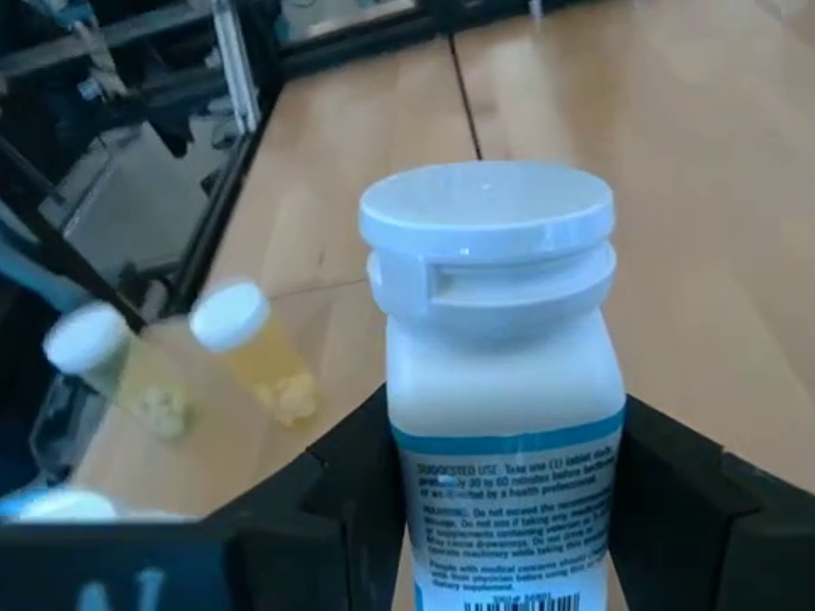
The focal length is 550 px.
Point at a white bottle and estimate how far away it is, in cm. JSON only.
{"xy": [483, 229], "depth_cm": 7.0}
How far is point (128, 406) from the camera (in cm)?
22.4
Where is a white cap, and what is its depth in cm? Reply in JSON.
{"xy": [230, 314], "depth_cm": 18.9}
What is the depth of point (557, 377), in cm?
7.5
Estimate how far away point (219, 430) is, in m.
0.237
